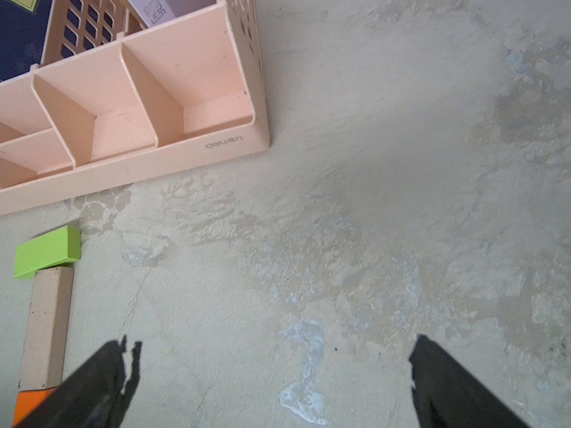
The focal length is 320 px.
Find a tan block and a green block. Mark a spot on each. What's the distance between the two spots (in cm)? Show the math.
Tan block: at (51, 289), depth ≈ 27.8 cm
Green block: at (54, 248), depth ≈ 29.1 cm
Difference in the image plane ≈ 3.2 cm
Depth difference = 29.1 − 27.8 = 1.3 cm
Total distance = √(difference in the image plane² + depth difference²) = √(3.2² + 1.3²) = 3.5 cm
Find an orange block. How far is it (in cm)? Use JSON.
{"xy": [23, 401], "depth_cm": 25.3}
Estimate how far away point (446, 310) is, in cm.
20.6
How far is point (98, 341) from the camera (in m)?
0.267
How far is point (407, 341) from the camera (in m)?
0.206
